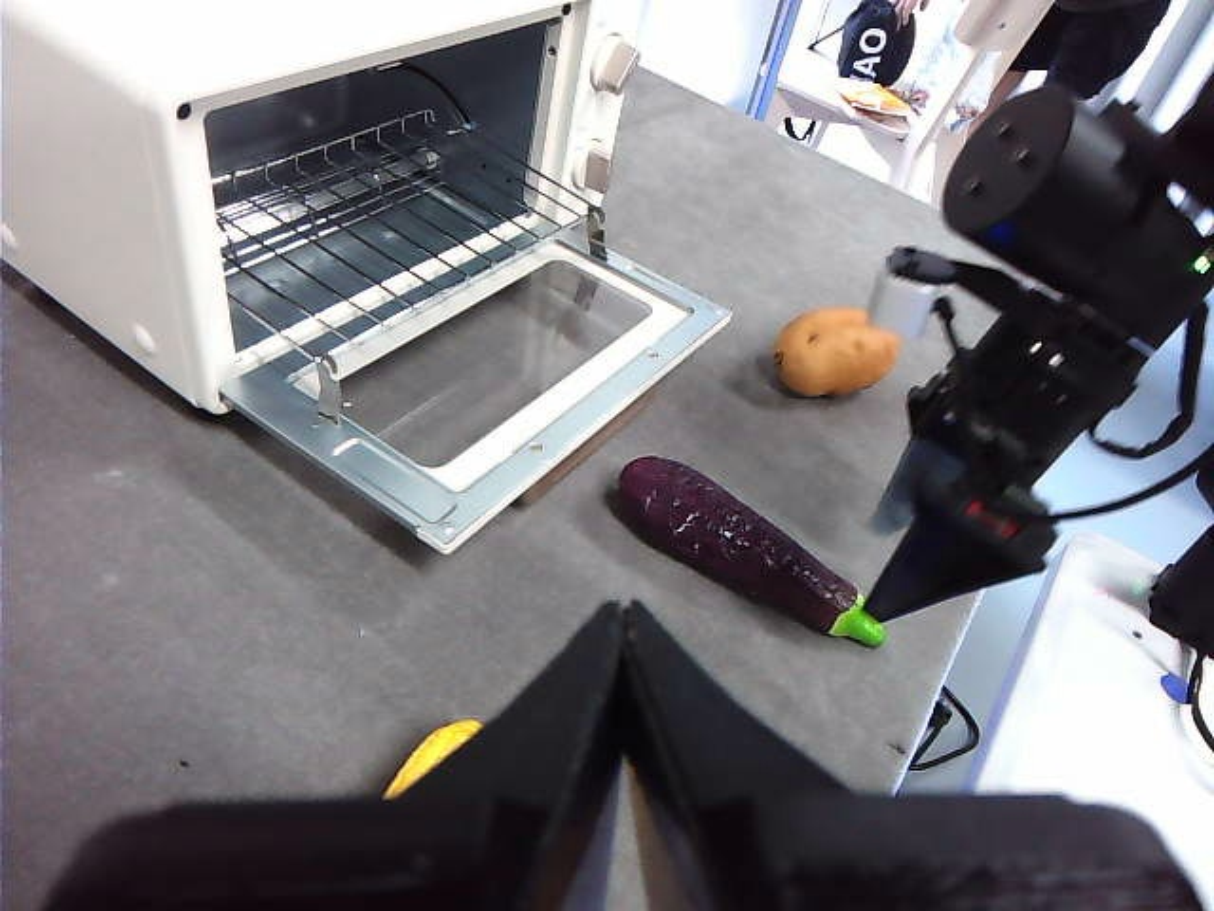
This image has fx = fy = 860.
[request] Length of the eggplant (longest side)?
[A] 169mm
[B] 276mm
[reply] A
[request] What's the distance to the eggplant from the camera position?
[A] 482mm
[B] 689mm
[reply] A
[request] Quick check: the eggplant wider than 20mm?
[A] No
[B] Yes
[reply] B
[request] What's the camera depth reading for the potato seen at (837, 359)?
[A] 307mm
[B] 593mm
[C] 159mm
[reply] B
